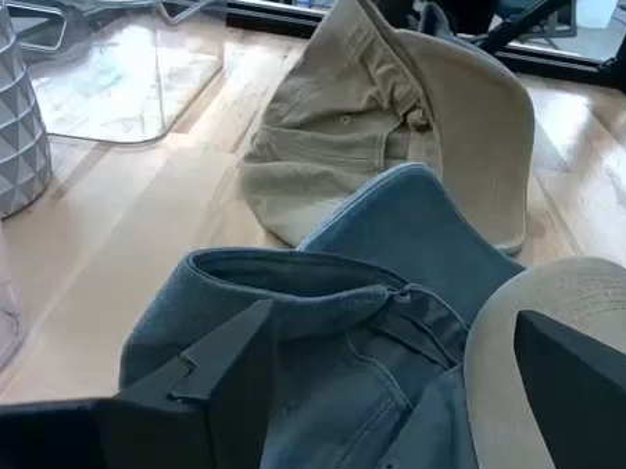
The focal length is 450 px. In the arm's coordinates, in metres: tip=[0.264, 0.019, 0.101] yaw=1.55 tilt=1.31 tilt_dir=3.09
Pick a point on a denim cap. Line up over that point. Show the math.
Denim cap: at (351, 348)
Where the gripper would land: below the image
Gap right in the image: about -0.014 m
Gap up in the image: about 0.075 m
Image right, in the arm's axes = (cos(yaw), sin(yaw)) = (cos(1.55), sin(1.55)) = (0.021, 1.000)
Image up, in the arm's axes = (-sin(yaw), cos(yaw)) = (-1.000, 0.021)
Move = gap right * image right + gap up * image up = -0.014 * (0.021, 1.000) + 0.075 * (-1.000, 0.021) = (-0.075, -0.012) m
Goal = tip + move = (0.264, 0.019) + (-0.075, -0.012) = (0.189, 0.007) m
Distance to move = sqrt((-0.075)^2 + (-0.012)^2) = 0.076 m
Lined up before the move (within 0.02 m)? 0.076 >= 0.02, so no
